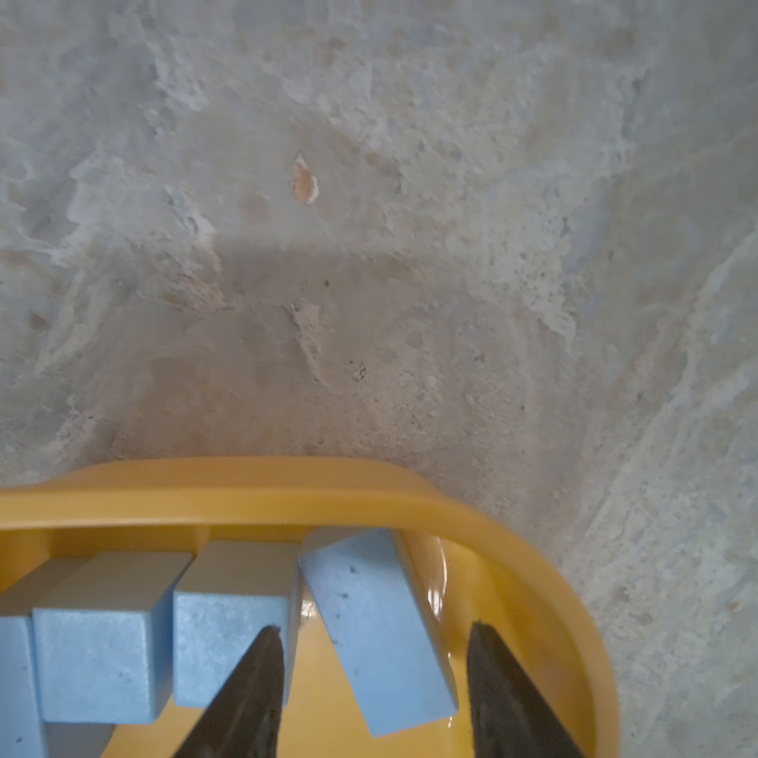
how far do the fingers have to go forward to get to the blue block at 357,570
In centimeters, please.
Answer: Estimated 2.3 centimeters.
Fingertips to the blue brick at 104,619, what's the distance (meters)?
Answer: 0.070 meters.
